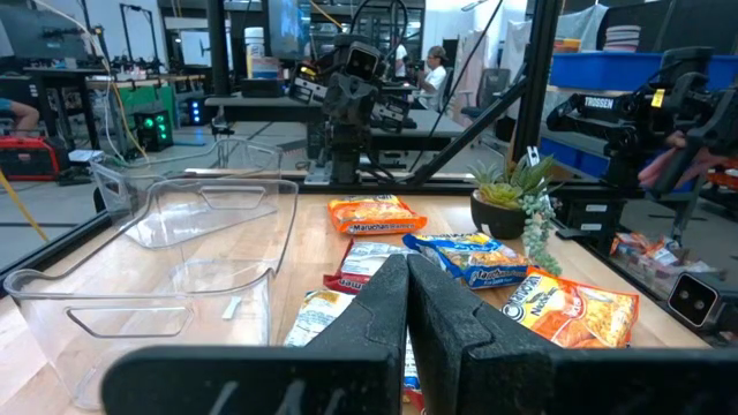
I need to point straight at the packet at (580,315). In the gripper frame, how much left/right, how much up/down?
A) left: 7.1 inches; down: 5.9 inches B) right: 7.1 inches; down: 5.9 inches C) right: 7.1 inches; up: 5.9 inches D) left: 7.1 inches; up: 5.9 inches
B
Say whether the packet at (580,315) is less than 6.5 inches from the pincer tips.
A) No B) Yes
A
